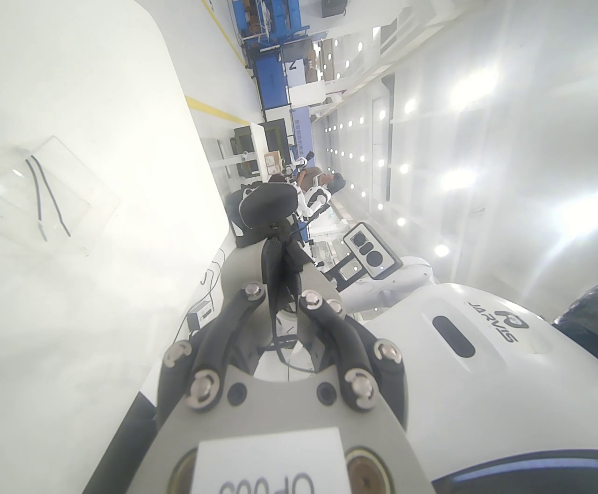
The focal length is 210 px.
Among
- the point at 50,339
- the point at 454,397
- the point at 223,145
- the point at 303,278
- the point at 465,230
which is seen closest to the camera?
the point at 303,278

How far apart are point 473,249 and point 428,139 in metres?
2.459

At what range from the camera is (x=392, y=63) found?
5158 mm

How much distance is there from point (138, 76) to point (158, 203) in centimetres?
27.5

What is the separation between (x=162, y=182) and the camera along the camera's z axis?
1.509ft

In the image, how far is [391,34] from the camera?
467.2 cm

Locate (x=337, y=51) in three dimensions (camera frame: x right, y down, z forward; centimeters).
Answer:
(143.3, -555.0, 597.0)

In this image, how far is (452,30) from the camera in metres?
3.835

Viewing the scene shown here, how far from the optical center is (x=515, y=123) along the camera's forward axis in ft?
10.306

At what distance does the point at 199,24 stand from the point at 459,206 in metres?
5.083

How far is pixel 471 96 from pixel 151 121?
5.300 m

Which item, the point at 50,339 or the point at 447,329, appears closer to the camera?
the point at 50,339

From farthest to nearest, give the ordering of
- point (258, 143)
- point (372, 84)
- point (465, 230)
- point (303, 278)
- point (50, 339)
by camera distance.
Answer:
1. point (372, 84)
2. point (465, 230)
3. point (258, 143)
4. point (50, 339)
5. point (303, 278)

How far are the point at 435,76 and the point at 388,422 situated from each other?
6.167m

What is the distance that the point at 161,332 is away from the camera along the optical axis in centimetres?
38.0

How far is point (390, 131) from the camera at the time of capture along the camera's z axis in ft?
18.227

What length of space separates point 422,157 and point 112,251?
5.836m

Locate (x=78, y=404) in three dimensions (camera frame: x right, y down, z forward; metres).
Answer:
(-0.240, 0.183, 0.239)

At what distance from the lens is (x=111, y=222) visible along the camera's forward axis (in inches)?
12.63

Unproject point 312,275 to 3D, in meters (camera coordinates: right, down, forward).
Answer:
(0.013, 0.016, 0.111)

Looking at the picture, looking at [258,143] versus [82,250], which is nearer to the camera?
[82,250]

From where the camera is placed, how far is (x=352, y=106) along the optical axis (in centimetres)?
670.0

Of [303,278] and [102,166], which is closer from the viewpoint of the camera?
[303,278]
